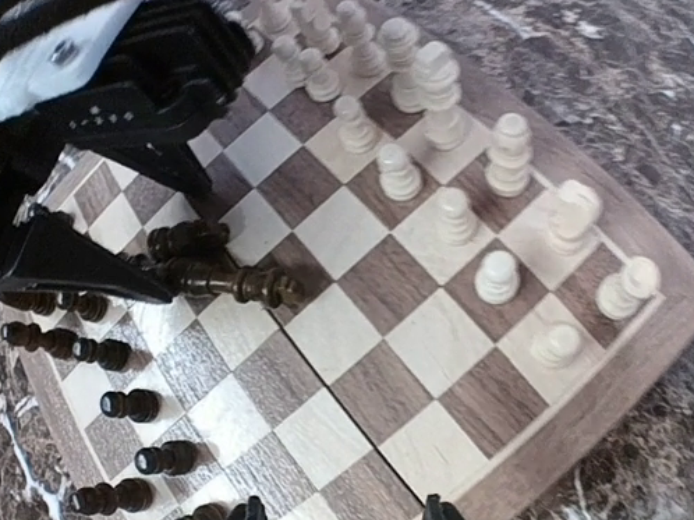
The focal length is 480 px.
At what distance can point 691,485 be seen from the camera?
151 mm

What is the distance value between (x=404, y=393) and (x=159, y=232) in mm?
128

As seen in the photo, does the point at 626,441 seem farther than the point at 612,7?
No

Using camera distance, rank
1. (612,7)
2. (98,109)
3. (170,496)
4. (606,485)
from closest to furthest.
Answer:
1. (98,109)
2. (606,485)
3. (170,496)
4. (612,7)

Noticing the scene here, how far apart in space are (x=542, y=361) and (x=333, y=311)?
3.27 inches

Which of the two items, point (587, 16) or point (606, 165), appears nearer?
point (606, 165)

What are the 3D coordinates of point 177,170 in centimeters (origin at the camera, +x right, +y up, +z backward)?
(-7.3, 3.9, -19.5)

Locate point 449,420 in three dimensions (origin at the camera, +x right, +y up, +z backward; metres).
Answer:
(0.038, -0.058, -0.166)

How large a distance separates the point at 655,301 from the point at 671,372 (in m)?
0.04

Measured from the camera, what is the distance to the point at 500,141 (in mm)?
153

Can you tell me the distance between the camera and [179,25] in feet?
0.29

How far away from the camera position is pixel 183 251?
20.1cm

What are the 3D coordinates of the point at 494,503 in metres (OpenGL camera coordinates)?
(0.054, -0.088, -0.152)

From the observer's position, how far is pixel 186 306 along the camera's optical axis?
209 mm

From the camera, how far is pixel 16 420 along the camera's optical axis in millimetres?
252

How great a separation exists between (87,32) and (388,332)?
0.14m

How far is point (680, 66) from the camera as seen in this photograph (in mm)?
204

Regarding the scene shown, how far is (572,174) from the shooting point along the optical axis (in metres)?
0.18

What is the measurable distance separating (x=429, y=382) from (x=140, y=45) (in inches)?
5.68

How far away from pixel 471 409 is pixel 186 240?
0.14 meters

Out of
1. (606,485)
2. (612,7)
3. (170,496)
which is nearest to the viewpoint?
(606,485)

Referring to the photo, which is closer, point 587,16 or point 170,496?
point 170,496

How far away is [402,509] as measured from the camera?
160mm
